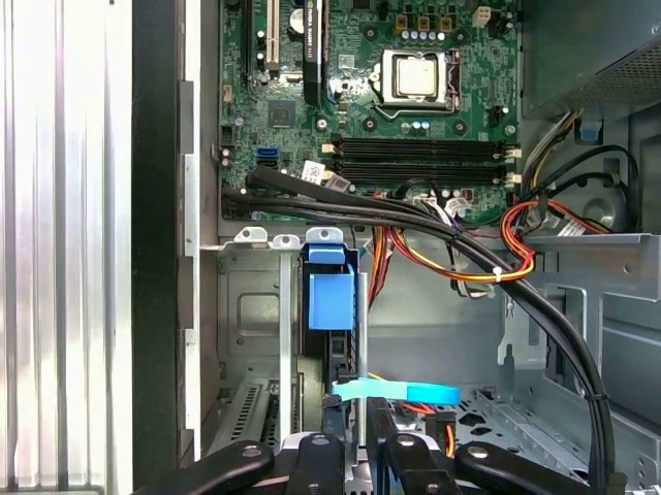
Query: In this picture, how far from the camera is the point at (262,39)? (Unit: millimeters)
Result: It's 321 millimeters away.
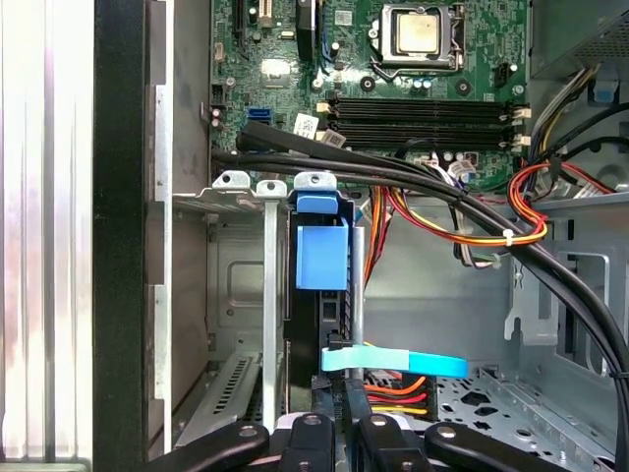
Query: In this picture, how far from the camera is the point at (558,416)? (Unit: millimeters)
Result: It's 247 millimeters away.
